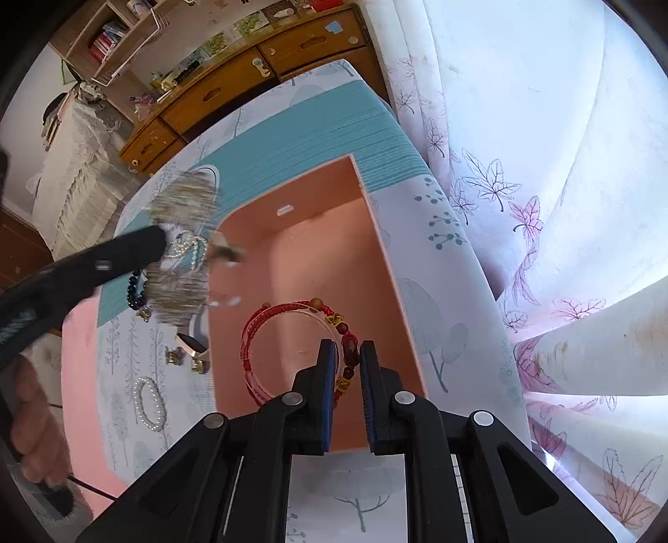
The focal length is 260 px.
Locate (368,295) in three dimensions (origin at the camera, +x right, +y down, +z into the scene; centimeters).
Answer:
(1.6, 0.6, 17.7)

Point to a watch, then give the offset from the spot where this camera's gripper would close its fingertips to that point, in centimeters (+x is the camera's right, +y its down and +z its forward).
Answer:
(190, 344), offset (-14.3, 1.6, 7.1)

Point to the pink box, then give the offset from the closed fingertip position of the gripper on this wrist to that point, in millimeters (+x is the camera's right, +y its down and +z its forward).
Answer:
(312, 251), offset (-27, -65, 75)

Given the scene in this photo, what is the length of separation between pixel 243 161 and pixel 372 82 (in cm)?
77.3

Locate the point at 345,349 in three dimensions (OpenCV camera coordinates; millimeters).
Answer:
(0, 31, 126)

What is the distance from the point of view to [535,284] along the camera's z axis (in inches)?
8.13

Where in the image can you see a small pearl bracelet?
[150,400]

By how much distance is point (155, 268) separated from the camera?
9.2cm

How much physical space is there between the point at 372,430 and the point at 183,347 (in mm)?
204

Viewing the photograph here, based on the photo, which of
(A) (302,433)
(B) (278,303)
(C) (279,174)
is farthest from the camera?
(C) (279,174)

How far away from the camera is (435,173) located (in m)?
0.563

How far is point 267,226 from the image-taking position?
0.210 metres

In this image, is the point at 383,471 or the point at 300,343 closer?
the point at 383,471

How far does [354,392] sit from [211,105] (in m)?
1.094

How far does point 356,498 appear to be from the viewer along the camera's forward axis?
0.439 ft

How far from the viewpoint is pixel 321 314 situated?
139mm

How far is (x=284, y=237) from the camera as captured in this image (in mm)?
217

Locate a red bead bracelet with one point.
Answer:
[266,321]

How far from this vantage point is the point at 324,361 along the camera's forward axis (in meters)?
0.097

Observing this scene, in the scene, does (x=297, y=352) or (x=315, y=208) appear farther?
(x=315, y=208)

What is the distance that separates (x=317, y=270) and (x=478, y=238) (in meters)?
0.365

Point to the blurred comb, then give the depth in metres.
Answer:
[183,202], 0.095 metres
